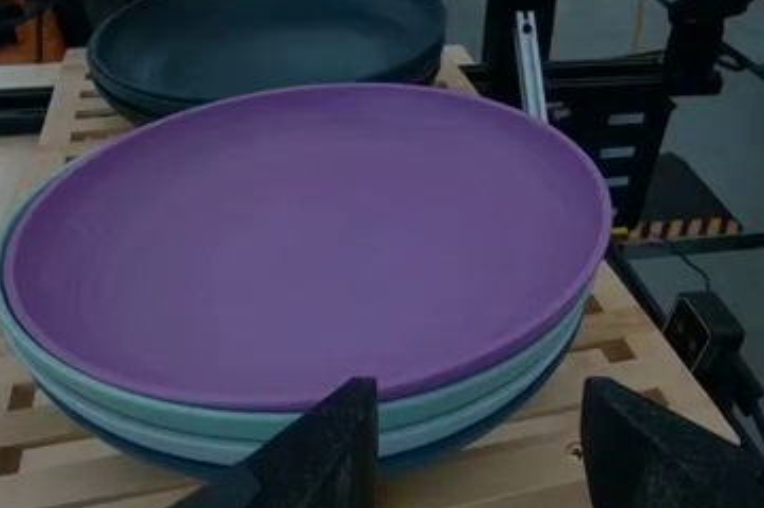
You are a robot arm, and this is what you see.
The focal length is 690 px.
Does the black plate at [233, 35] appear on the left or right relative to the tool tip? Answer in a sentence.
In this image, the black plate at [233, 35] sits on the gripper's left.
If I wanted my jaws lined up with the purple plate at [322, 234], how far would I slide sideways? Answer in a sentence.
Laterally, the purple plate at [322, 234] lies away from the gripper tips by 5.3 centimetres to the left.
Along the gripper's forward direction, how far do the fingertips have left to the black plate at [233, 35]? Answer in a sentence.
In the gripper's forward direction, the gap from the tips to the black plate at [233, 35] measures 38.0 centimetres.
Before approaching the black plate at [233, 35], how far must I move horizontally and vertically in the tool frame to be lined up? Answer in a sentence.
The sideways and vertical offset from the gripper's axis to the black plate at [233, 35] is 13.8 centimetres to the left and 6.3 centimetres up.
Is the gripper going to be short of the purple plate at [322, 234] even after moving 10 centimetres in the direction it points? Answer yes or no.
Yes.
